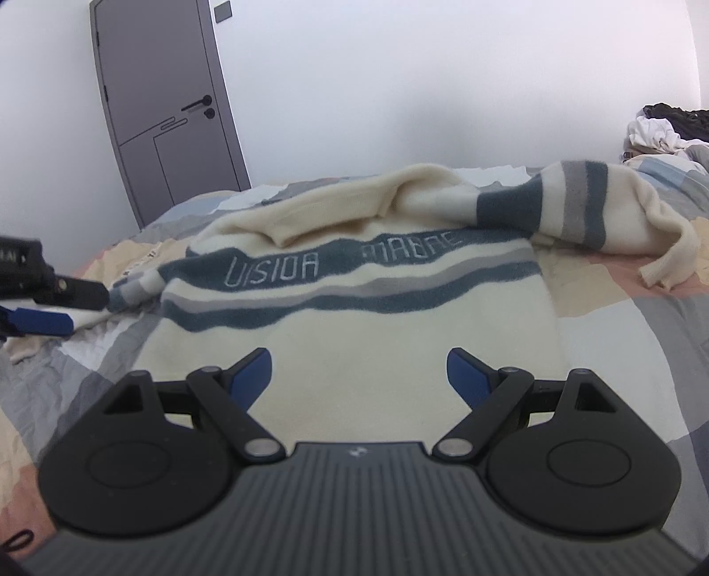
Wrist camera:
Q: Distance of point 416,106 from the lens? A rough figure will do. Don't use digits.
A: One hundred five centimetres.
Q: How far away from the viewer does point 255,44 sit? A rough figure will do. Don't use digits.
A: One hundred three centimetres.
Q: In terms of distance to the camera, which is greater: point 178,455 or point 324,19?
A: Point 324,19.
Q: Camera-to-point 358,135 range? A rough figure will do. Don't use digits.
A: One hundred fifteen centimetres.
Q: Does point 214,183 lie beyond 60 centimetres of the camera? Reply YES or NO.
A: YES.
Q: Find the distance between point 549,222 and the camera. A rough figure will do. Don't use digits.
A: Thirty-six centimetres.
